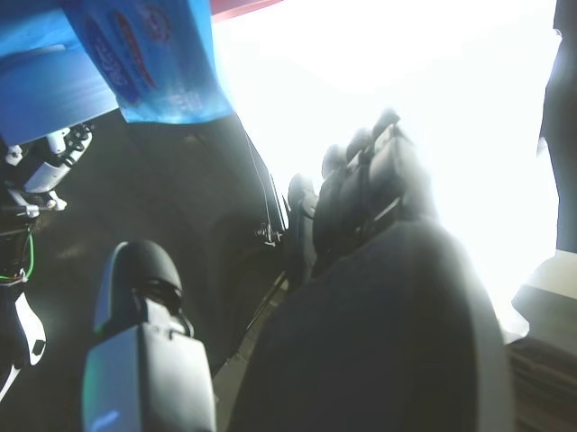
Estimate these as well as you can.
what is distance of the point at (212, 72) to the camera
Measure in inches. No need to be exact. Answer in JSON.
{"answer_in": 5}
